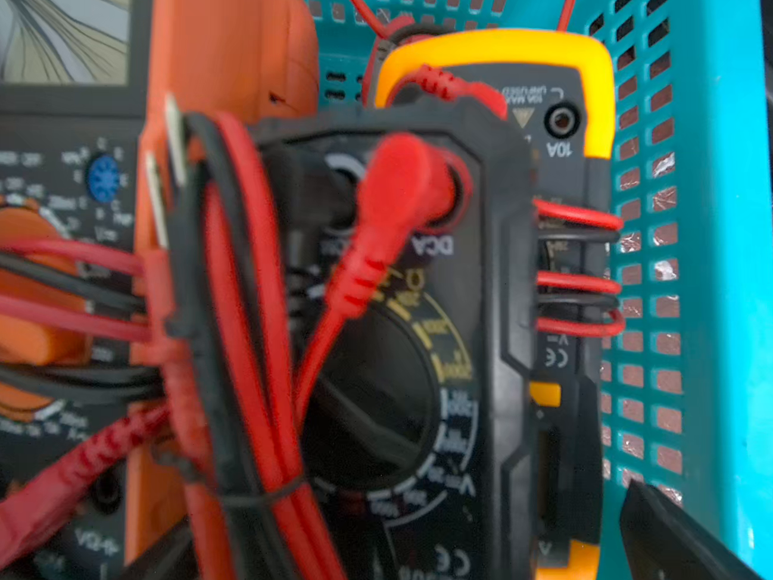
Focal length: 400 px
1. In photo terms, if a rope tied to the basket at (728,199) is pulled leftwards, does the basket at (728,199) move away from the centre or toward the centre?
Toward the centre
2. Would the basket at (728,199) be on the left or right hand side of a person facing the camera head-on?
Left
